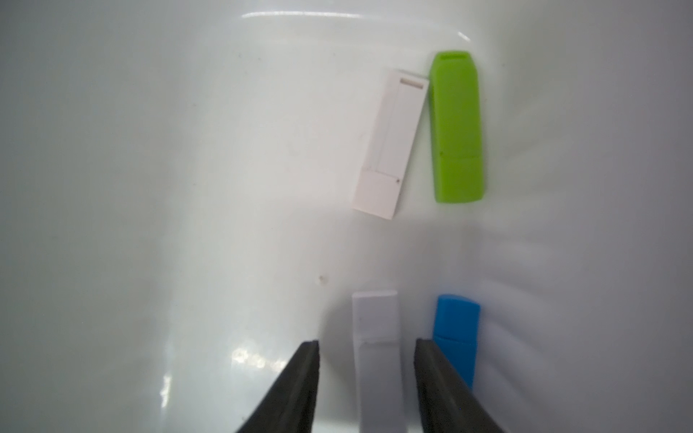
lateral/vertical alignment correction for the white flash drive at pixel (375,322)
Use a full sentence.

Before approaching the white flash drive at pixel (375,322), the arm must first move 0.007 meters to the right and 0.005 meters up.

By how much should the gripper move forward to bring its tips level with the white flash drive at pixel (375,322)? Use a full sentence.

The forward distance from the fingertips along the approach axis to the white flash drive at pixel (375,322) is 0.011 meters.

